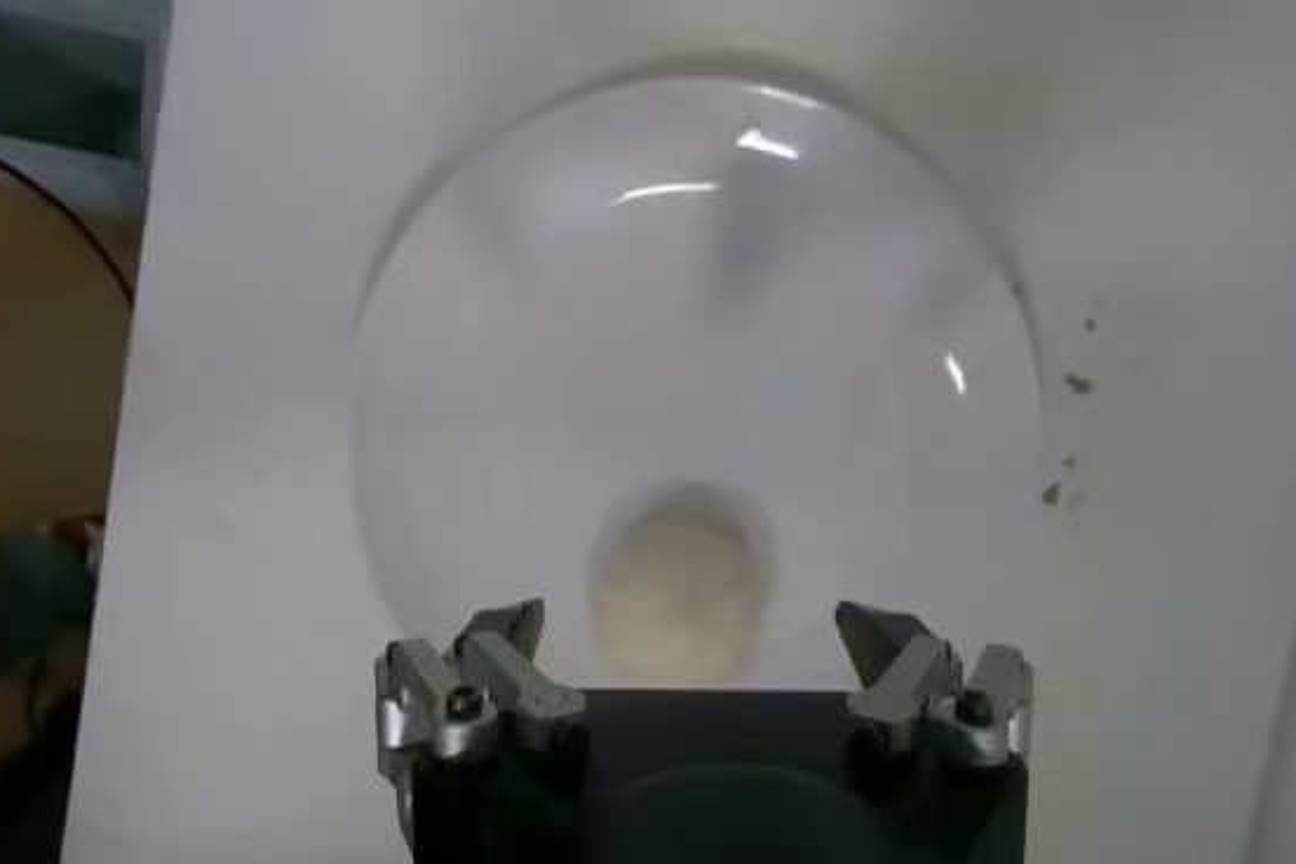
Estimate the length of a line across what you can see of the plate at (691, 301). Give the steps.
Actual size ≈ 30.7 cm
Opposite edges: (358, 378), (1036, 385)
Apparent size = √((1036 - 358)² + (385 - 378)²) = 678 px
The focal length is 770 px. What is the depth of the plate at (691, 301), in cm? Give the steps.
Depth = focal length × actual size / apparent size = 770 × 30.7 / 678 = 34.9 cm
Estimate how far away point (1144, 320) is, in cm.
38.0
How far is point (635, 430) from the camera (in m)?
0.361
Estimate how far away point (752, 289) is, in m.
0.356
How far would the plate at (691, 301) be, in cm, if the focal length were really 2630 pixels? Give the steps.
Depth = focal length × actual size / apparent size = 2630 × 30.7 / 678 = 119.1 cm
